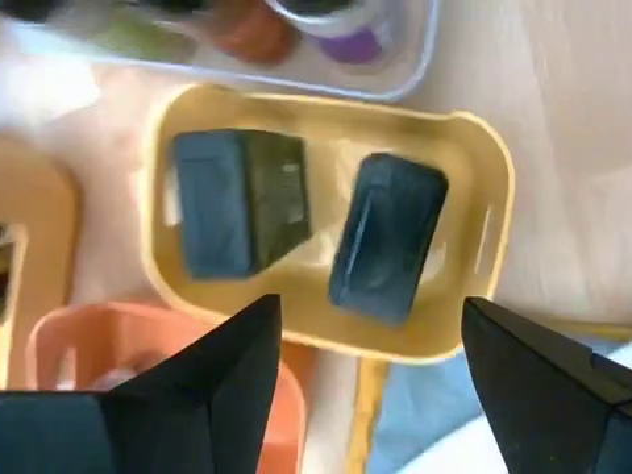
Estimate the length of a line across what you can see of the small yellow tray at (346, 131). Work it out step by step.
Physical span ≈ 15.5 cm
Opposite edges: (146, 206), (505, 245)
Apparent span = √((505 − 146)² + (245 − 206)²) = 361 px
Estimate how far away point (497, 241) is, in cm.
16.3
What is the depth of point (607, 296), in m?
0.209
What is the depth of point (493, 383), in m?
0.088
